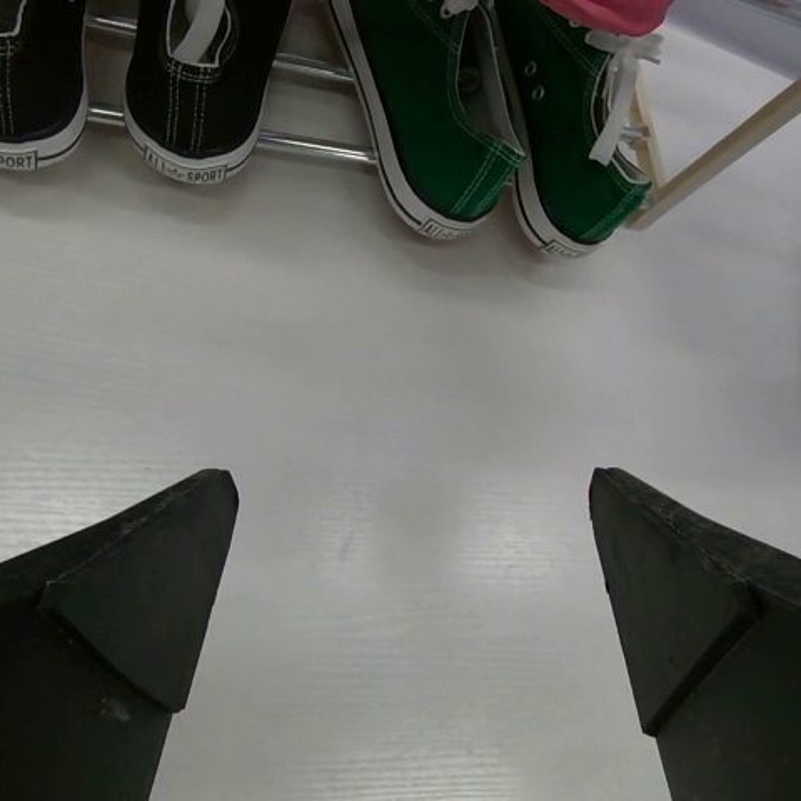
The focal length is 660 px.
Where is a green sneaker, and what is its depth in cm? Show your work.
Location: (449, 167)
Edge pixels: (368, 124), (502, 95)
Apparent size = sqrt((502 - 368)**2 + (124 - 95)**2) = 137 px
Physical size ~ 7.8 cm
Distance = focal length * physical size / apparent size = 660 * 7.8 / 137 = 37.6 cm
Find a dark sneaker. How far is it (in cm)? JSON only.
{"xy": [204, 54], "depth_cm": 28.7}
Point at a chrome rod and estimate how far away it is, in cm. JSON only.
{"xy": [104, 115], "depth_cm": 33.9}
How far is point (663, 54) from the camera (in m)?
0.574
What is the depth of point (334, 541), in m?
0.348
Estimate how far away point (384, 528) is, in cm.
36.1
